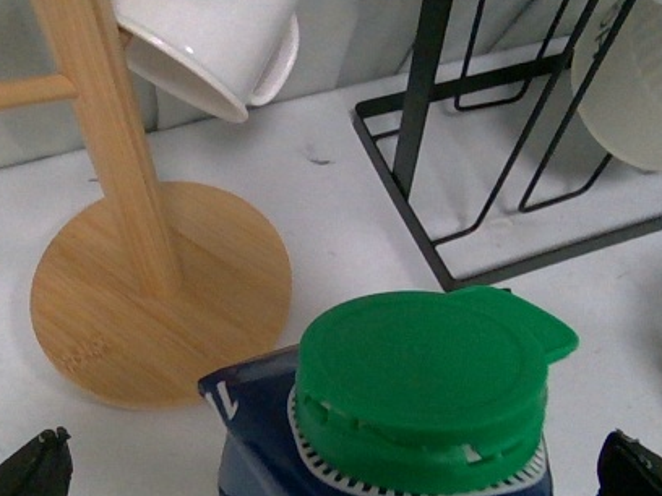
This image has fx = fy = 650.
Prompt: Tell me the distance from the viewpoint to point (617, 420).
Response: 29.4 cm

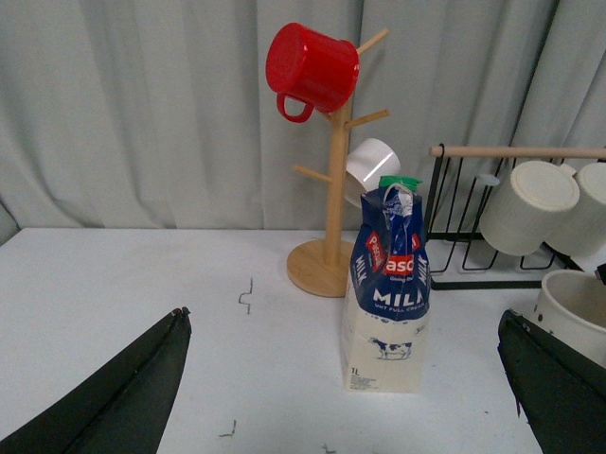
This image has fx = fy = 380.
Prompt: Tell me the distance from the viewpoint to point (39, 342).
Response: 42.0 cm

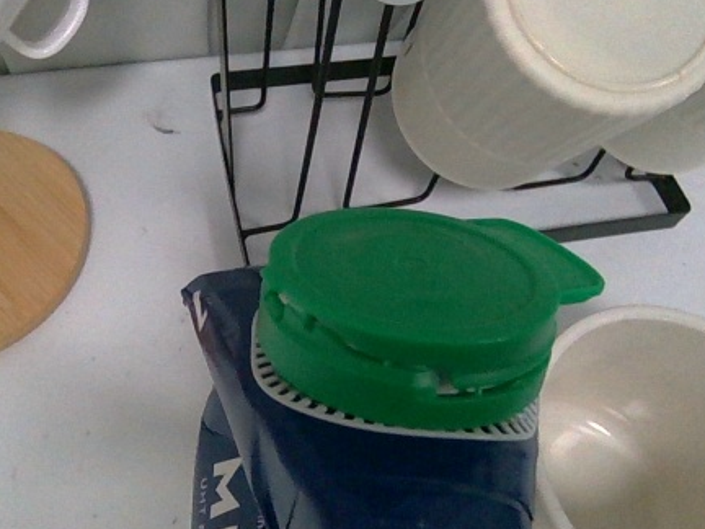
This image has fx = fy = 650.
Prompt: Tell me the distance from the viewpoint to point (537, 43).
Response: 17.7 cm

